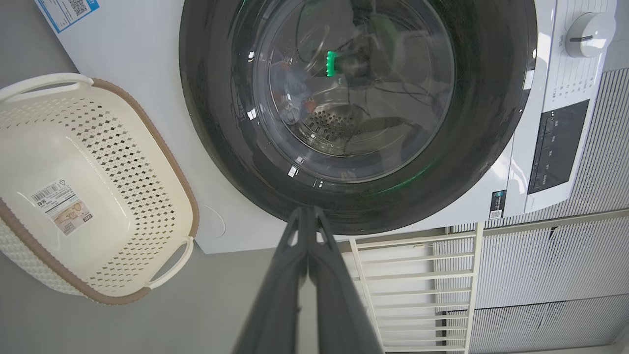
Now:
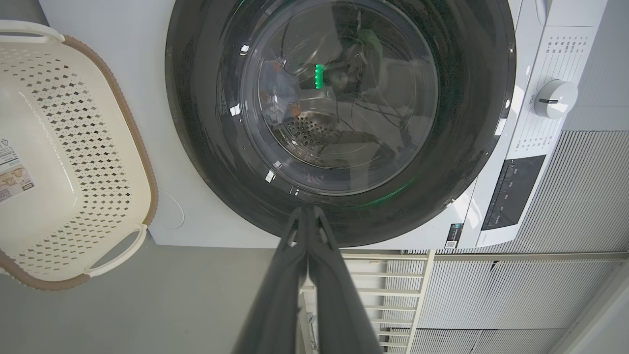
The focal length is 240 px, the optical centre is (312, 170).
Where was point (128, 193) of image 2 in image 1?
[172, 211]
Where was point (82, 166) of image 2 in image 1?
[129, 193]
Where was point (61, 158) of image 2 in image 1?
[110, 189]
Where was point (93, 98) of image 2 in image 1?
[127, 130]
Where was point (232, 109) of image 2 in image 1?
[249, 113]
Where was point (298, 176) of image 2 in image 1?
[321, 168]
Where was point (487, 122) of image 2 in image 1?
[513, 77]
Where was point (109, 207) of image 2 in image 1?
[158, 226]
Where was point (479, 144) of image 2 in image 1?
[509, 102]
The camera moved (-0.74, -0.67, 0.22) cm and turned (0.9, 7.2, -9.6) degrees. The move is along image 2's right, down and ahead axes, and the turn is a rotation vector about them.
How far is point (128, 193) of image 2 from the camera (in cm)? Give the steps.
In image 1: (172, 211)
Lens distortion: small
Corrected for the turn = (172, 211) rotated by (-0.9, -7.2, 9.6) degrees = (122, 190)
Shift in x = 122 - 128 = -6 px, too small to triangulate
Estimated depth ≈ 40.4 cm
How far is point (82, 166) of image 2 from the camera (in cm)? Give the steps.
In image 1: (129, 193)
Lens distortion: too large to triangulate
Estimated depth ≈ 39.1 cm
